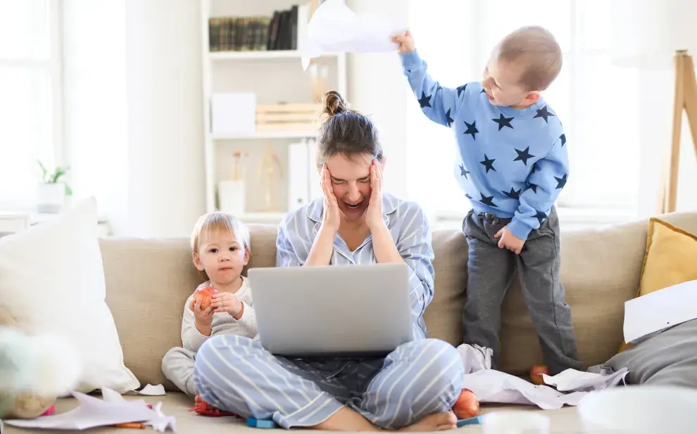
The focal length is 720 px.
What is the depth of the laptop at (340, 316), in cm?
135.1
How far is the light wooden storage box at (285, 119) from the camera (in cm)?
377.0
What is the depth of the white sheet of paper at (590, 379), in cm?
168.7
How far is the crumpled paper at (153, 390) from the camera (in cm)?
170.1
